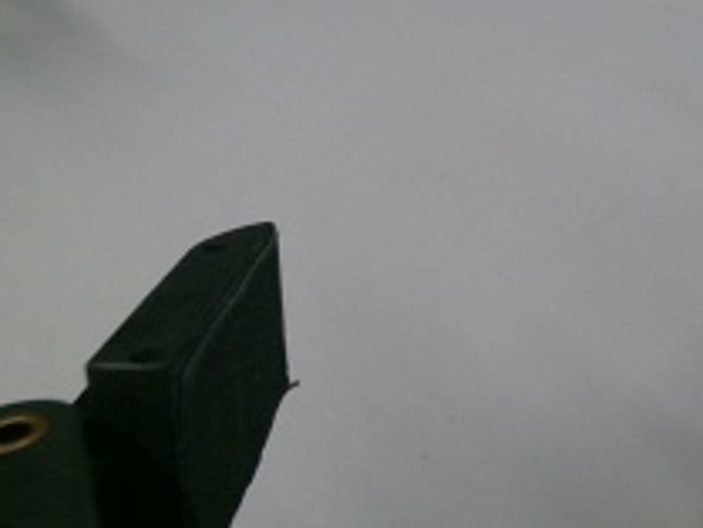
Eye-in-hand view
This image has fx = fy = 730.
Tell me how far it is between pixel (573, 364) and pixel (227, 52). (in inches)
8.6
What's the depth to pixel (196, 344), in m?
0.073
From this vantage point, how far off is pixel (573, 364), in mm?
211
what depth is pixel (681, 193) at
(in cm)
25.5
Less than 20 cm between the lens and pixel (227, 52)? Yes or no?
no
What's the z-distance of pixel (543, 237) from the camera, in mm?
246
